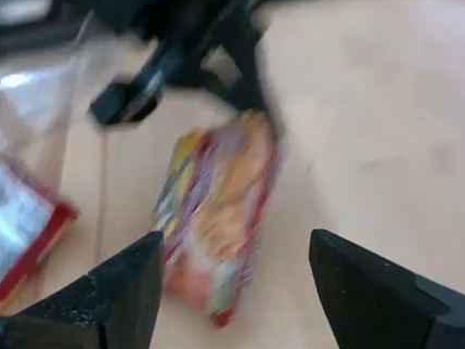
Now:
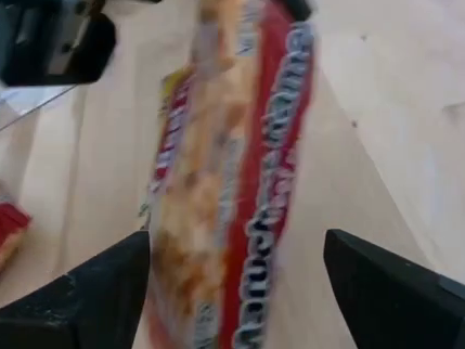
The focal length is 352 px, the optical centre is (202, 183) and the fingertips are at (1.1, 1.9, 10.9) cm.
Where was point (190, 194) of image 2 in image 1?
[219, 213]
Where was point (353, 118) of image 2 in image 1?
[310, 159]
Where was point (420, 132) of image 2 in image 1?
[349, 175]
